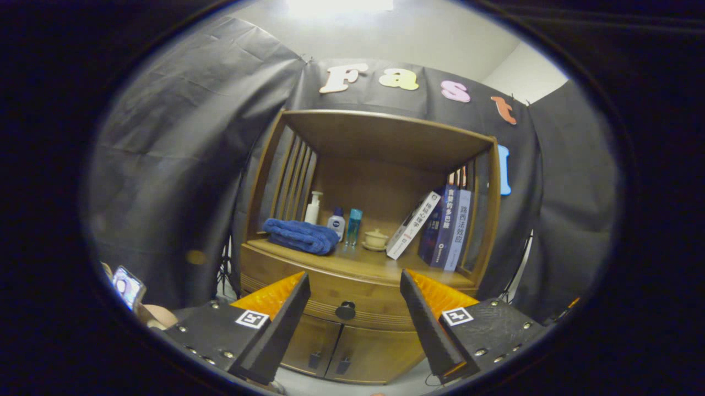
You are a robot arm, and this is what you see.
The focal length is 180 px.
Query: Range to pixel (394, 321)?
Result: About 29.0 cm.
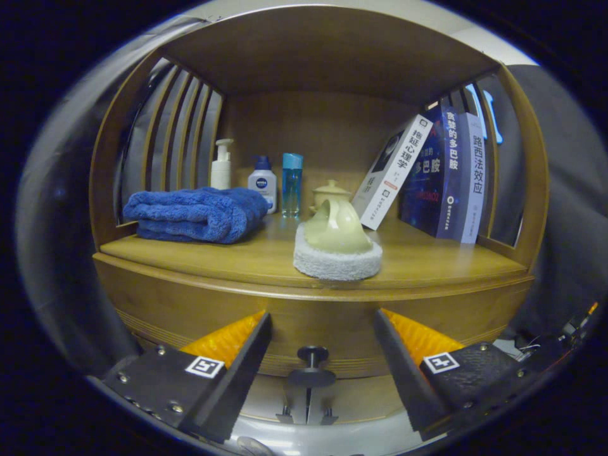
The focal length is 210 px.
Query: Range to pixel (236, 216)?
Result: About 20.9 cm.
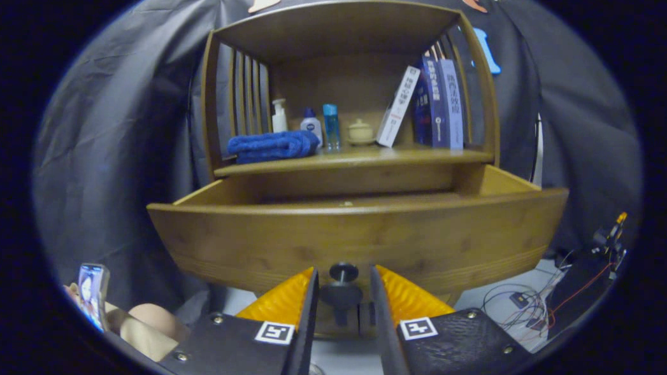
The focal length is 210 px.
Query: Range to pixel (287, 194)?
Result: About 50.8 cm.
